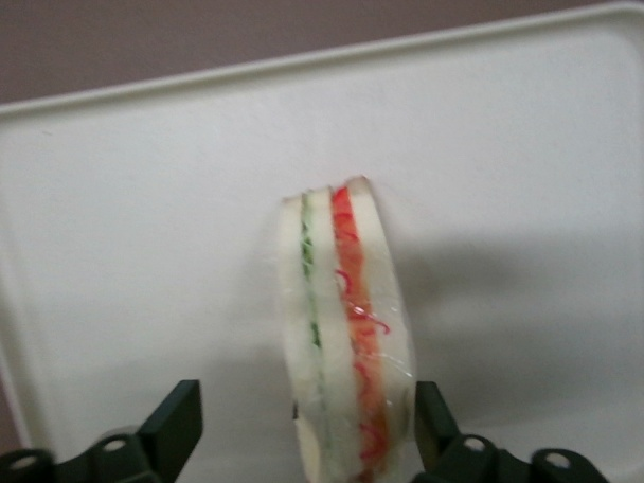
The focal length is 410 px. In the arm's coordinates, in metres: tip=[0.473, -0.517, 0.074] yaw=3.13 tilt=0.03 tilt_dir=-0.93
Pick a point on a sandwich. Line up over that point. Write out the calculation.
Sandwich: at (344, 349)
Spot straight below the gripper: (311, 391)
Offset right in the picture ≈ 0.014 m
Offset up in the picture ≈ 0.020 m
Picture right, in the arm's axes = (cos(yaw), sin(yaw)) = (cos(3.13), sin(3.13)) = (-1.000, 0.012)
Picture up, in the arm's axes = (-sin(yaw), cos(yaw)) = (-0.012, -1.000)
Move = offset right × picture right + offset up × picture up = 0.014 × (-1.000, 0.012) + 0.020 × (-0.012, -1.000) = (-0.014, -0.020) m
Target = tip + move = (0.473, -0.517) + (-0.014, -0.020) = (0.459, -0.537) m
Length of the move = √((-0.014)² + (-0.020)²) = 0.024 m
Lined up already (within 0.02 m)? 0.024 ≥ 0.02, so no
